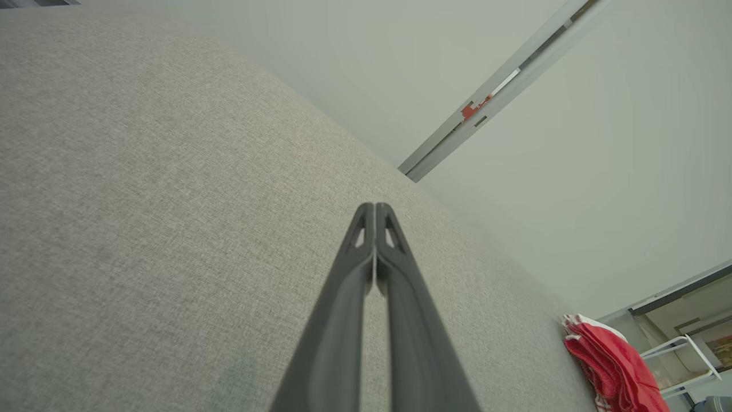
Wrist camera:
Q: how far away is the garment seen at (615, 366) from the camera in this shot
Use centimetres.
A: Approx. 37.8cm
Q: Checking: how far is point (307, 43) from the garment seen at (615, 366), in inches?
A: Approx. 32.2in
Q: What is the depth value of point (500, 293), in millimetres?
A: Approx. 397mm
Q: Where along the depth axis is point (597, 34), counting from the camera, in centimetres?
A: Approx. 56.4cm
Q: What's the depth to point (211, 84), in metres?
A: Approx. 0.289m
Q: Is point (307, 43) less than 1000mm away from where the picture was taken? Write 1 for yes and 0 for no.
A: 1
